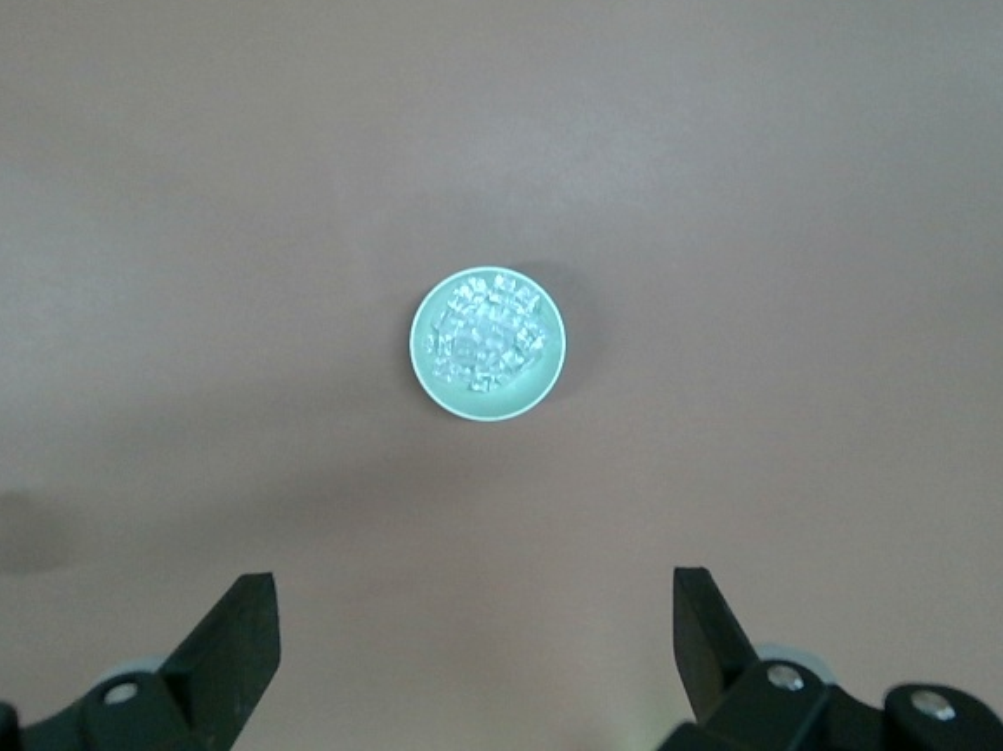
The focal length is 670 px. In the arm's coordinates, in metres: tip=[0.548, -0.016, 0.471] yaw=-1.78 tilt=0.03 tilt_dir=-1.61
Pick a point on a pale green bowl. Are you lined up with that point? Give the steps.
Pale green bowl: at (495, 404)
Spot straight below the gripper: (490, 348)
Offset right in the picture: about 0.004 m
Offset up in the picture: about -0.050 m
Picture right, in the arm's axes = (cos(yaw), sin(yaw)) = (cos(-1.78), sin(-1.78)) = (-0.208, -0.978)
Picture up, in the arm's axes = (-sin(yaw), cos(yaw)) = (0.978, -0.208)
Move = offset right * picture right + offset up * picture up = 0.004 * (-0.208, -0.978) + (-0.050) * (0.978, -0.208) = (-0.050, 0.006) m
Goal = tip + move = (0.548, -0.016) + (-0.050, 0.006) = (0.498, -0.010) m
Length of the move = sqrt((-0.050)^2 + 0.006^2) = 0.050 m
Lined up (within 0.02 m)? 0.050 >= 0.02, so no
